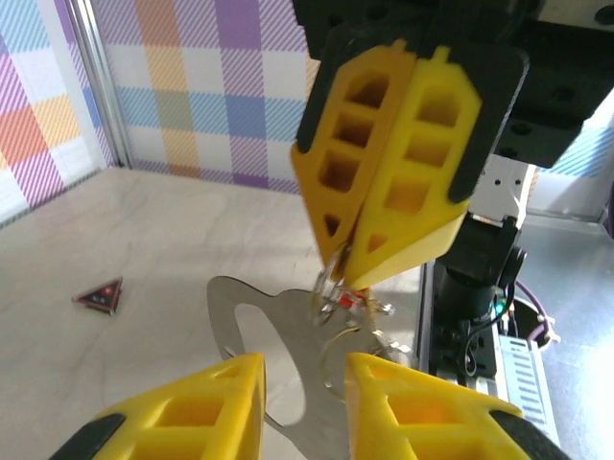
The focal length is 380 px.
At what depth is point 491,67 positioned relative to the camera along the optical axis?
0.09 meters

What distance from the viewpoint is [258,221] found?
0.67 meters

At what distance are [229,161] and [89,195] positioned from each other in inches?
11.72

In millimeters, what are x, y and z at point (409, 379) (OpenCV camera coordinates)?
(22, 30, 75)

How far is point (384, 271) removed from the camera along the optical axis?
10.3cm

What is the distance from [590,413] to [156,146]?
91.4 centimetres

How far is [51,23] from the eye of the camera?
2.358ft

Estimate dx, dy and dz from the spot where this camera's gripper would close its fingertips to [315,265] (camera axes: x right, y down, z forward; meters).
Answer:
(0.020, 0.017, 0.476)

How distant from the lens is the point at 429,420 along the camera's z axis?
73 millimetres

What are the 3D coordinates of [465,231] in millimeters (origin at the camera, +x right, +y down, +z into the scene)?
(171, 0, 392)

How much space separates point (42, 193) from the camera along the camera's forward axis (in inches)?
29.72

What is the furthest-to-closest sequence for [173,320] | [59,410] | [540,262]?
[540,262], [173,320], [59,410]

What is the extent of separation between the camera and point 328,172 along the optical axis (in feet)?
0.35

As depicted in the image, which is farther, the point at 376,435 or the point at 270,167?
the point at 270,167

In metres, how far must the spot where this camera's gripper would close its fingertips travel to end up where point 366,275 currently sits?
0.03

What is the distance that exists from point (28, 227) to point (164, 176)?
27.1 centimetres

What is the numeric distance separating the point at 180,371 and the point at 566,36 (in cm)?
43.0

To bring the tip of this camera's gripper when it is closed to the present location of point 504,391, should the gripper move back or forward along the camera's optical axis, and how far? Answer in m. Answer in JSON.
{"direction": "forward", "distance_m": 0.302}

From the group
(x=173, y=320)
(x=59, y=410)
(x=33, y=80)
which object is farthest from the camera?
(x=33, y=80)

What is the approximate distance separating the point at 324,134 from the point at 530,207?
0.73 m

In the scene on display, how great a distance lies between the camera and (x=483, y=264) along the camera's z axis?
0.39 m

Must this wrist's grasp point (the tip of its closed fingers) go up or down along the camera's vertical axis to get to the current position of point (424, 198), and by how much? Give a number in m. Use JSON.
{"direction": "up", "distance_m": 0.044}

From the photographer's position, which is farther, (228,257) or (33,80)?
(33,80)

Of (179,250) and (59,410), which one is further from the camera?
(179,250)

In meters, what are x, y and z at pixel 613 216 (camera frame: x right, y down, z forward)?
(0.515, -0.025, 0.615)

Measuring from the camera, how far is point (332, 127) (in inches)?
4.08

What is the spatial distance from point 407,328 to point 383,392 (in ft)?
1.38
